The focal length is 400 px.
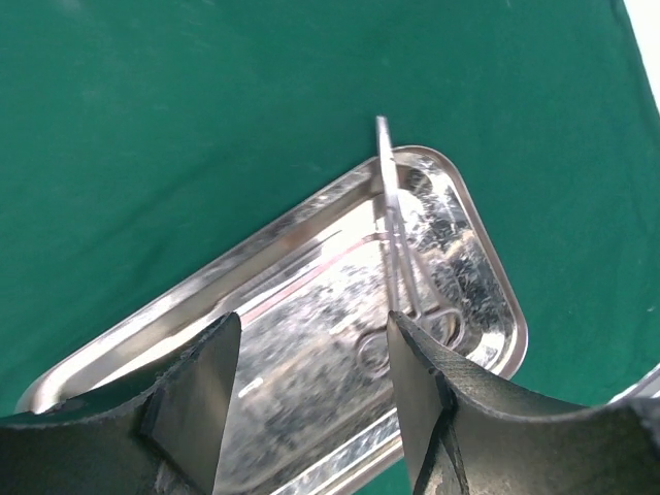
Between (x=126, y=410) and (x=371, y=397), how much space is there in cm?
19.1

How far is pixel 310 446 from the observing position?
0.777 feet

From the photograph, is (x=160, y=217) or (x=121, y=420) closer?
(x=121, y=420)

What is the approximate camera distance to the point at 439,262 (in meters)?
0.228

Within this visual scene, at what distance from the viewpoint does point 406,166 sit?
0.206 meters

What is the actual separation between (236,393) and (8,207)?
0.136 metres

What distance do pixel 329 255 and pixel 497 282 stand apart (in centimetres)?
10.3

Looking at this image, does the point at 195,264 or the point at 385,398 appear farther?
the point at 385,398

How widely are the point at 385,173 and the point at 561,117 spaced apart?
0.109 meters

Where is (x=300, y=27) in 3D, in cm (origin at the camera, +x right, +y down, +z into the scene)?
(-1.6, -10.0, 17.8)

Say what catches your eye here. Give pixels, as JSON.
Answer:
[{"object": "ring-handled instrument", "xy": [395, 237]}]

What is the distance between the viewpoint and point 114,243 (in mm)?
182

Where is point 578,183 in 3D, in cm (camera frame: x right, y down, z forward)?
(14.4, -4.0, 23.8)

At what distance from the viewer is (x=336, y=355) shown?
8.87 inches

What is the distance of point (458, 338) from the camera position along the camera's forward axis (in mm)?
245

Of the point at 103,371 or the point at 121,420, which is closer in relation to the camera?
the point at 121,420

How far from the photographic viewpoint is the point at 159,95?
0.563ft

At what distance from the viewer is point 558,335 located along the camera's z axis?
0.265 meters
